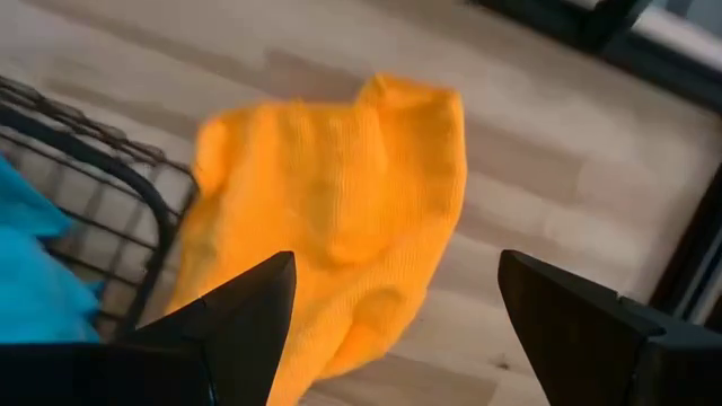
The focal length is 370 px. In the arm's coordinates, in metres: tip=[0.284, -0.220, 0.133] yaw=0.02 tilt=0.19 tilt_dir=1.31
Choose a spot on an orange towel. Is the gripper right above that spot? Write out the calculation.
Orange towel: at (332, 179)
Spot straight below the gripper: (374, 198)
Offset right in the image ≈ -0.026 m
Offset up in the image ≈ 0.012 m
Image right, in the arm's axes = (cos(yaw), sin(yaw)) = (cos(0.02), sin(0.02)) = (1.000, 0.020)
Image up, in the arm's axes = (-sin(yaw), cos(yaw)) = (-0.020, 1.000)
Move = offset right × image right + offset up × image up = -0.026 × (1.000, 0.020) + 0.012 × (-0.020, 1.000) = (-0.026, 0.011) m
New position = tip + move = (0.284, -0.220) + (-0.026, 0.011) = (0.258, -0.209) m
Length of the move = √((-0.026)² + 0.011²) = 0.028 m
Lined up (within 0.02 m)? 0.028 ≥ 0.02, so no
